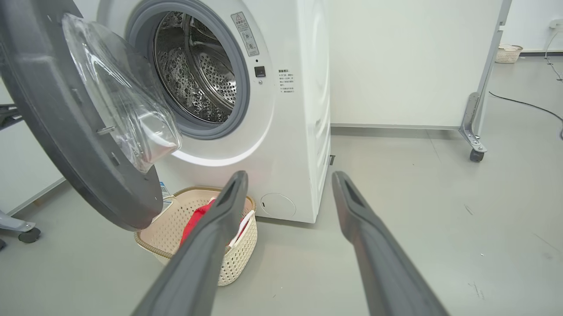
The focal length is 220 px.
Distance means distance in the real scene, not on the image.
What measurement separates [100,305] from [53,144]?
20.13 inches

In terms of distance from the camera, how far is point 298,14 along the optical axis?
350mm

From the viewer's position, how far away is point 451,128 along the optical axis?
3.027 feet

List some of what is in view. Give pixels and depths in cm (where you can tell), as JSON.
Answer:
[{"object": "washing machine", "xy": [299, 131], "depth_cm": 47.1}, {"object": "glass bowl", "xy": [119, 101]}]

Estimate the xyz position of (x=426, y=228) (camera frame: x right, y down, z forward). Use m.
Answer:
(0.401, 0.148, 0.588)

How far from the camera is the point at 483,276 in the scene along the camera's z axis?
461 mm

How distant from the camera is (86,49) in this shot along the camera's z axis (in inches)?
9.90

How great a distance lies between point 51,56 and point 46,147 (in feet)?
0.315

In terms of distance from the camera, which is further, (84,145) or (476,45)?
(476,45)

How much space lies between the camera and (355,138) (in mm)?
1098

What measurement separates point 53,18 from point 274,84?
317mm

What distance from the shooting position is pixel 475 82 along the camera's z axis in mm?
797

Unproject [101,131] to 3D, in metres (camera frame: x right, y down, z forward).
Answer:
(-0.222, -0.055, 0.260)

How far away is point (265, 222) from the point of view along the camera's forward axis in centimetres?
69.8

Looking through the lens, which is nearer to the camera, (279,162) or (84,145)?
(84,145)

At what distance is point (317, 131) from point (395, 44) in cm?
55.5

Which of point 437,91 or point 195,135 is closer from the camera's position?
point 195,135

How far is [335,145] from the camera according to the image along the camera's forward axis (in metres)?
1.068
